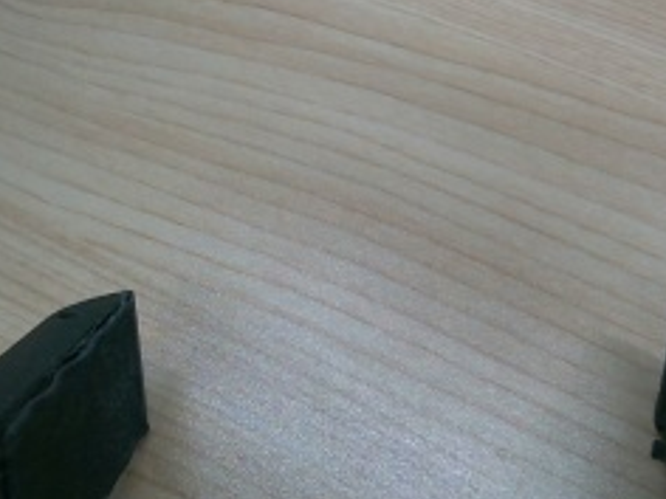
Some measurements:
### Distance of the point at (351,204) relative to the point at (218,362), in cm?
about 4.0 cm

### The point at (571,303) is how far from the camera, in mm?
about 109 mm

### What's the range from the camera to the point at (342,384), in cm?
about 10.3 cm

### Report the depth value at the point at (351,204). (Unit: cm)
about 12.1 cm

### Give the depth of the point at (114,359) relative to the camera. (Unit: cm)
about 7.8 cm

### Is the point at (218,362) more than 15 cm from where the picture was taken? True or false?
false

